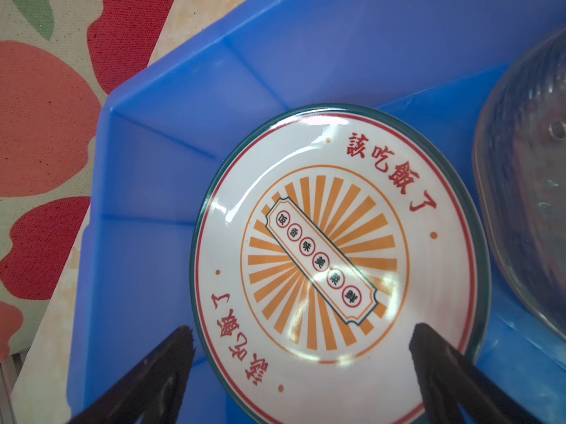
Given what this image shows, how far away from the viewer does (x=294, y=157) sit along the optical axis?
0.160 metres

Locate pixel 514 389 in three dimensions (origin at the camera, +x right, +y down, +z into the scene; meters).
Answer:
(0.114, 0.082, 0.111)

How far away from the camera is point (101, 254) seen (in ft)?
0.470

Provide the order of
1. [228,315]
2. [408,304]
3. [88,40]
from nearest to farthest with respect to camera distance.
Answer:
[408,304] < [228,315] < [88,40]

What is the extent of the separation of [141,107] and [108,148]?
1.22 inches

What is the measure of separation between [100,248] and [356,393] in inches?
6.28

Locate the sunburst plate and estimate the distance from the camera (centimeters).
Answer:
(325, 257), 14.6 centimeters

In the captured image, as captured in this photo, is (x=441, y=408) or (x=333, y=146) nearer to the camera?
(x=441, y=408)

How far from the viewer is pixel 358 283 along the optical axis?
134mm

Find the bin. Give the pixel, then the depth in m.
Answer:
(163, 184), 0.180 m

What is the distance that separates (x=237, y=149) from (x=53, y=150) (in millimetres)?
352

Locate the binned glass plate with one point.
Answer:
(564,201)

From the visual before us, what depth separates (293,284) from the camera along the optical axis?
0.154m

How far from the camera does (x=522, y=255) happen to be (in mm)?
94

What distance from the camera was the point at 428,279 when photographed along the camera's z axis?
0.376 feet

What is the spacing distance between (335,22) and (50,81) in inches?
15.97

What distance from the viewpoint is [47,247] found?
414 mm

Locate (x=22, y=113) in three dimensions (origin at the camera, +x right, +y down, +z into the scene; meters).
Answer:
(-0.329, -0.118, 0.325)

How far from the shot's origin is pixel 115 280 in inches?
5.79

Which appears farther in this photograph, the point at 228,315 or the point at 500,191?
the point at 228,315
